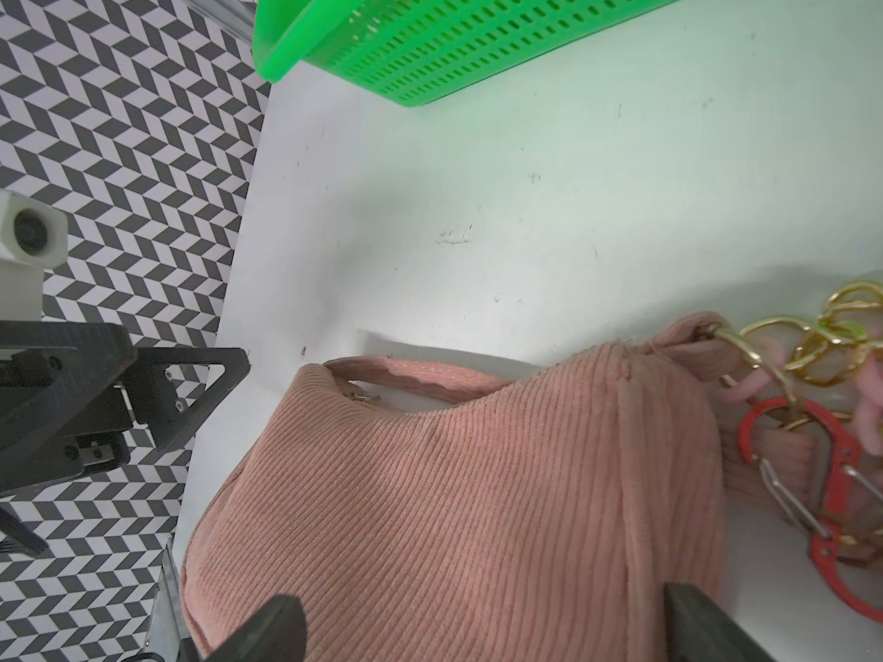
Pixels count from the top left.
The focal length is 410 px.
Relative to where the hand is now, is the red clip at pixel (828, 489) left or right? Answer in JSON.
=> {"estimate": "right"}
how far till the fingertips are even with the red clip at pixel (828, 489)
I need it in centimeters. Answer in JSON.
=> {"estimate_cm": 2}
